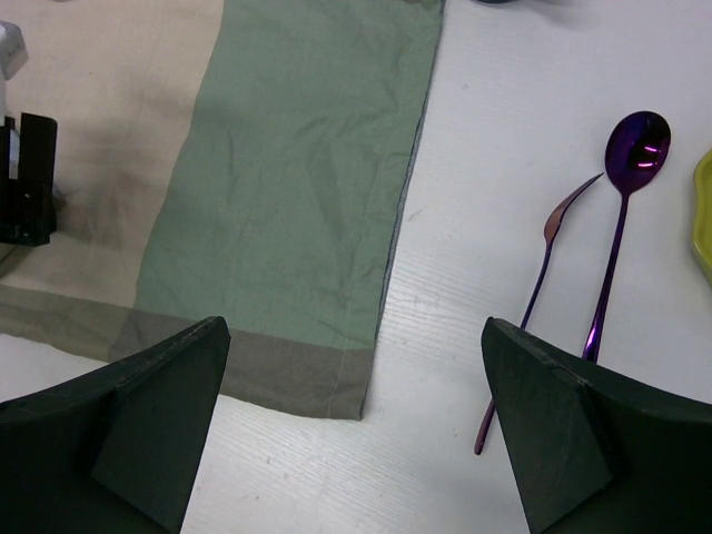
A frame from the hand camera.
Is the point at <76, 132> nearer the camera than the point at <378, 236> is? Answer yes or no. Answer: no
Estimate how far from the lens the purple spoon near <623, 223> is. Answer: 305 millimeters
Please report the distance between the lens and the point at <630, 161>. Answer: 299 millimeters
